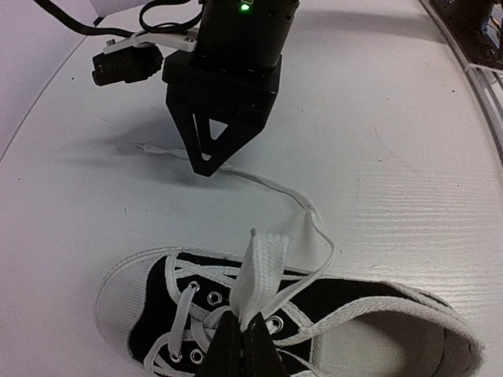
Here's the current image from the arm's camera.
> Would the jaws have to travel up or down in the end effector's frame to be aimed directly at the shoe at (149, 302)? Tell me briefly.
It's down.
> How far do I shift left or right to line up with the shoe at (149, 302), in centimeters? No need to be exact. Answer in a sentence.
The side offset from the fingertips to the shoe at (149, 302) works out to 6 centimeters left.
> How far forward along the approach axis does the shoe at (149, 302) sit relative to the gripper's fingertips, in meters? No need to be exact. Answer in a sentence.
Counting only the direction the gripper points, the shoe at (149, 302) is ahead of the jaw tips by 0.04 meters.
